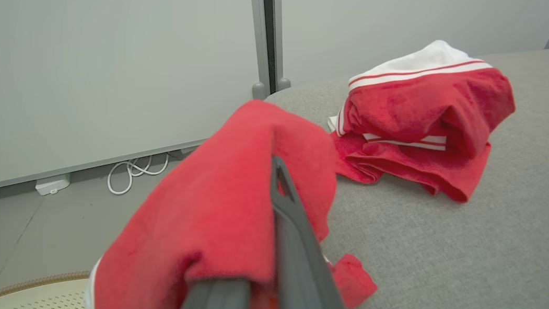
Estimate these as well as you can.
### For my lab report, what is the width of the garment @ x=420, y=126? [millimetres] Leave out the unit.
161

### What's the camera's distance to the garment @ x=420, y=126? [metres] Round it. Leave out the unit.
0.22

